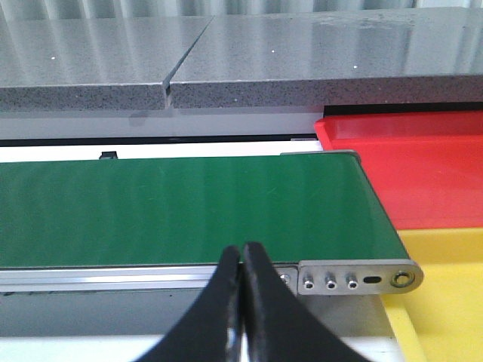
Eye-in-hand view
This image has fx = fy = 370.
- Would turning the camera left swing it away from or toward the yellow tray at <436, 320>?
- away from
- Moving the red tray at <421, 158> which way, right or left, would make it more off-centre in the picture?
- right
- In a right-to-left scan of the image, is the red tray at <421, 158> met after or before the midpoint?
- before
